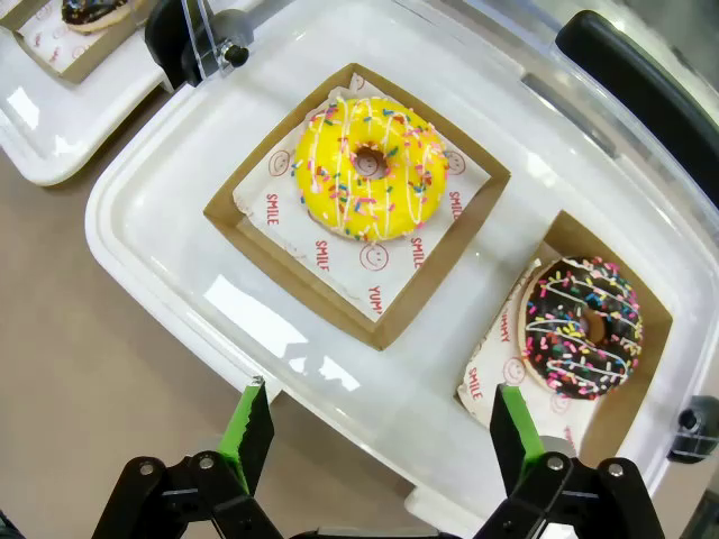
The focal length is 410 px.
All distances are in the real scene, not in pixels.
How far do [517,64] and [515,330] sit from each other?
210 millimetres

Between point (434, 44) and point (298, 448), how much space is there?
1.015 ft

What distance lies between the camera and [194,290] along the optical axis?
0.235m

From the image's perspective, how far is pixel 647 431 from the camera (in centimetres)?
24.2

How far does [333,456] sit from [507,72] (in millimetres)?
307

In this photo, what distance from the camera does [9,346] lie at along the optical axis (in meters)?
0.222

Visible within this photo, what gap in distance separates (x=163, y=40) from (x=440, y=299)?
0.808ft

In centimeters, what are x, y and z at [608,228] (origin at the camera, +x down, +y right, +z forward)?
(-3.8, 19.2, 27.6)

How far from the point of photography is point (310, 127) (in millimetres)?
230

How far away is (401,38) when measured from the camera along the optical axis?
281mm

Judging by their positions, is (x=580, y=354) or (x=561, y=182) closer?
(x=580, y=354)

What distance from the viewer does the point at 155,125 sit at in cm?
23.1

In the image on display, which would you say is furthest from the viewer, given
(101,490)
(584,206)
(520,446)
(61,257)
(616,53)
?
(584,206)

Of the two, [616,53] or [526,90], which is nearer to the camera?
[616,53]

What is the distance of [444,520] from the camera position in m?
0.212

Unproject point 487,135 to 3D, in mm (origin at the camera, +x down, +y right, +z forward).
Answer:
(-104, 92, 277)

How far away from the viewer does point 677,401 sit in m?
0.241

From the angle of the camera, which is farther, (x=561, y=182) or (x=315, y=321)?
(x=561, y=182)

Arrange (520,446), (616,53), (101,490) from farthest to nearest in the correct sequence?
(101,490) → (520,446) → (616,53)

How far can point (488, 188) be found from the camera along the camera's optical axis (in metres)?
0.248

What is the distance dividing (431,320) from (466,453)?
0.089 metres

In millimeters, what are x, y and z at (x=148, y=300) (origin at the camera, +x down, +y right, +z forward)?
(13, -122, 212)

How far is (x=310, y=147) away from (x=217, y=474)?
185 millimetres
